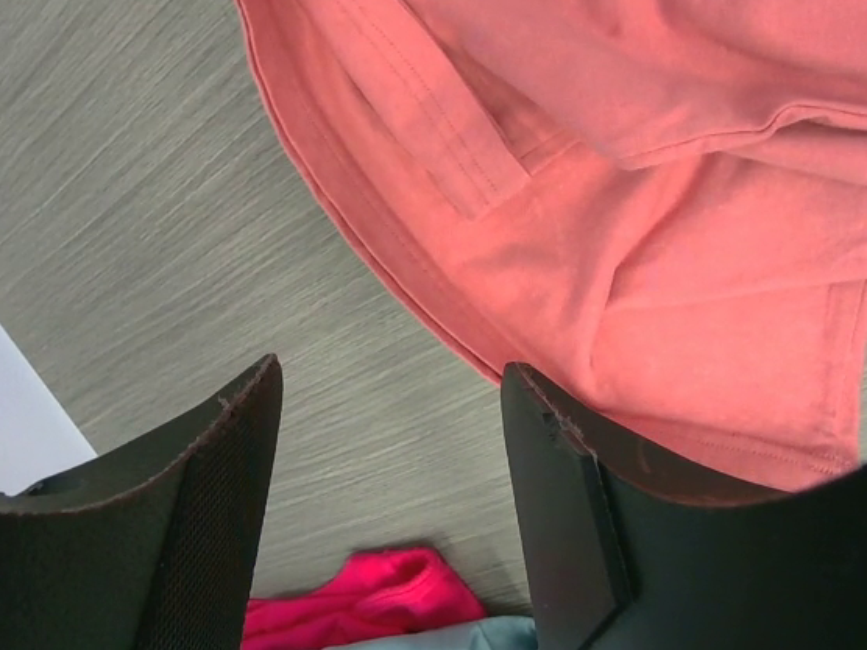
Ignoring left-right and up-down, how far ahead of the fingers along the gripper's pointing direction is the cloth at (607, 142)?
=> 9.3 cm
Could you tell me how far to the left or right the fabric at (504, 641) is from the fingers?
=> 5.5 cm to the right
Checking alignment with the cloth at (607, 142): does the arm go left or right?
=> right
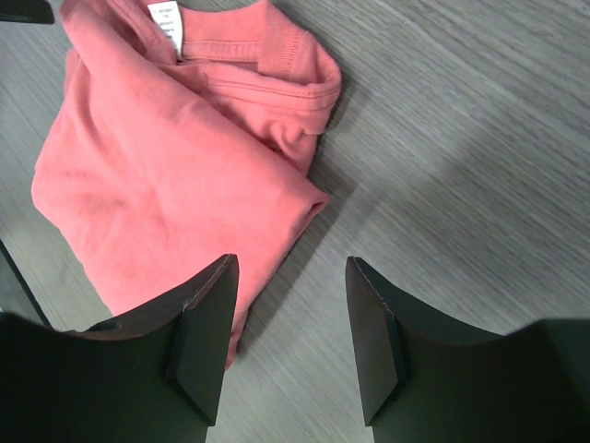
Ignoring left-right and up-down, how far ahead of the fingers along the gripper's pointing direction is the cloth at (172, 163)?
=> 7.8 cm
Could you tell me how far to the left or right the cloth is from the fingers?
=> 7.0 cm to the left
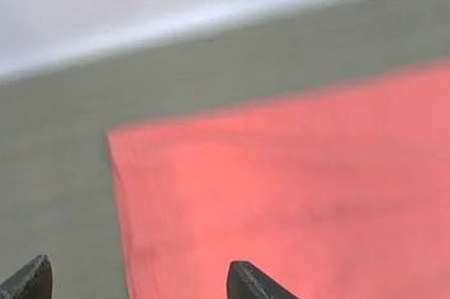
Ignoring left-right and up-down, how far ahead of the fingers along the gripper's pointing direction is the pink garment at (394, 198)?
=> 20.6 cm
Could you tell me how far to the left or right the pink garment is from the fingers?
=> 22.0 cm to the right
